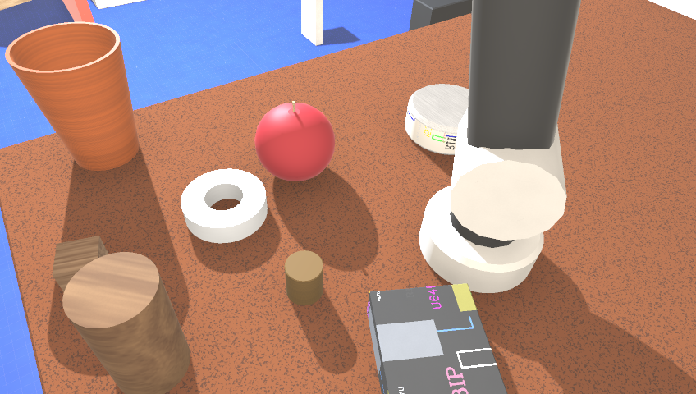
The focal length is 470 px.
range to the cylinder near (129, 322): 0.24 m
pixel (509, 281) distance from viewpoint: 0.35 m
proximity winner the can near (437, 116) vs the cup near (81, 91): the cup
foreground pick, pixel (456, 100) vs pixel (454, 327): pixel (454, 327)
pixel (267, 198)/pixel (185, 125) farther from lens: pixel (185, 125)
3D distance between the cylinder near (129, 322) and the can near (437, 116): 0.33 m
